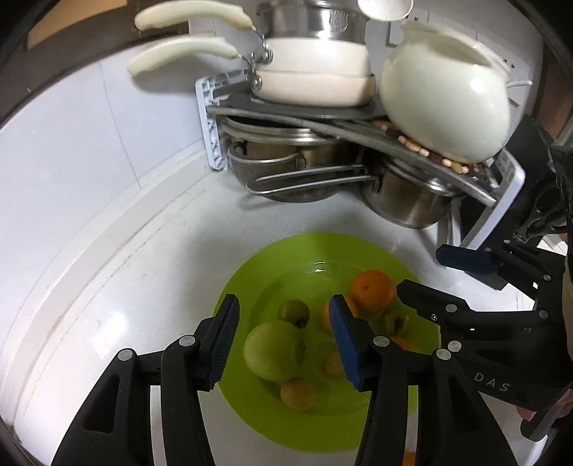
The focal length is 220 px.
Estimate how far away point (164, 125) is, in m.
0.248
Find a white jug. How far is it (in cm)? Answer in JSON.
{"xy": [444, 96], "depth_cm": 11.4}
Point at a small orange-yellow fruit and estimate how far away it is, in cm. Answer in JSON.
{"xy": [297, 394], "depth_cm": 13.8}
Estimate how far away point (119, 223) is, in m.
0.238
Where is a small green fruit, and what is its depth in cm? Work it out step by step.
Position in the image: (294, 311)
Endpoints: (280, 305), (309, 318)
Span in pixels = sqrt((309 - 280)^2 + (318 - 305)^2) = 32 px
True span ≈ 2.7 cm
Depth = focal length * true span / span in pixels = 220 * 2.7 / 32 = 18.6 cm
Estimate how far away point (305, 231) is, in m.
0.278
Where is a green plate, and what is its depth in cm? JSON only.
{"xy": [250, 420], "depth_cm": 13.0}
